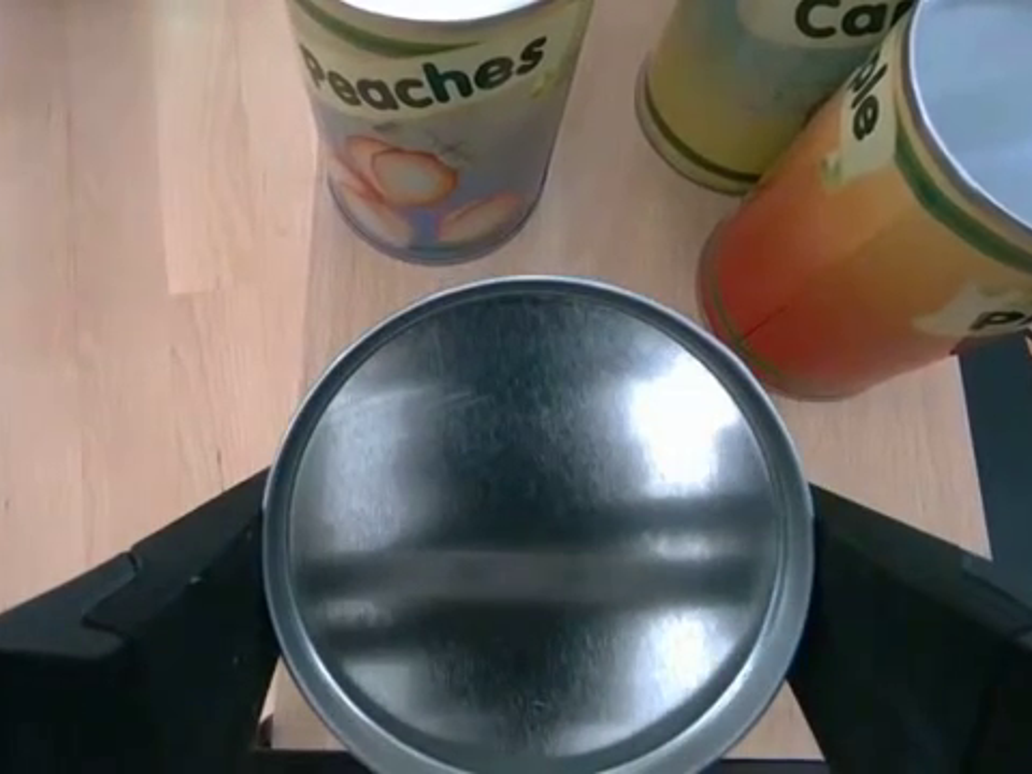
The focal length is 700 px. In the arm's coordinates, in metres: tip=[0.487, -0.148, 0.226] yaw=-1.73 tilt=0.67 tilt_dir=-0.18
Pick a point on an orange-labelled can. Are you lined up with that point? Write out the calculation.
Orange-labelled can: at (910, 194)
Spot straight below the gripper: (525, 506)
Gap right in the picture: about 0.072 m
Gap up in the picture: about 0.056 m
Picture right, in the arm's axes = (cos(yaw), sin(yaw)) = (cos(-1.73), sin(-1.73)) = (-0.159, -0.987)
Picture up, in the arm's axes = (-sin(yaw), cos(yaw)) = (0.987, -0.159)
Move = gap right * picture right + gap up * picture up = 0.072 * (-0.159, -0.987) + 0.056 * (0.987, -0.159) = (0.044, -0.080) m
Target = tip + move = (0.487, -0.148) + (0.044, -0.080) = (0.531, -0.228) m
Length of the move = sqrt(0.044^2 + (-0.080)^2) = 0.091 m
Lined up (within 0.02 m)? 0.091 >= 0.02, so no
